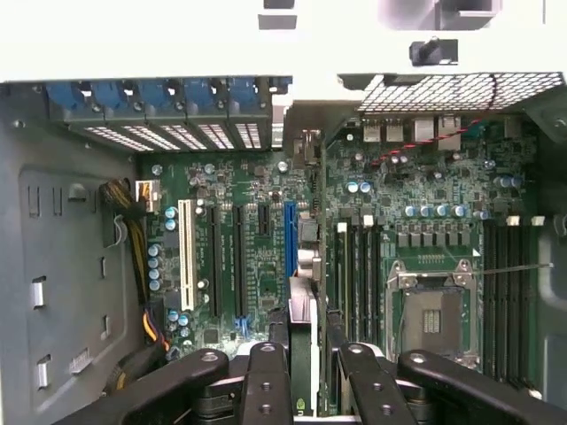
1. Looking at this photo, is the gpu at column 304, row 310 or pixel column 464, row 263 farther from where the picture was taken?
Pixel column 464, row 263
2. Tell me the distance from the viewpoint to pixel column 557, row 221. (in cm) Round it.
~27 cm
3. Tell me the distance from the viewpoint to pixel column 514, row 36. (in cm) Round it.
~13 cm
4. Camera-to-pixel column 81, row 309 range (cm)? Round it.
~20 cm
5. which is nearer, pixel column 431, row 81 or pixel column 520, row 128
Pixel column 431, row 81
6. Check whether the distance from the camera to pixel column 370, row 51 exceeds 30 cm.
Nope
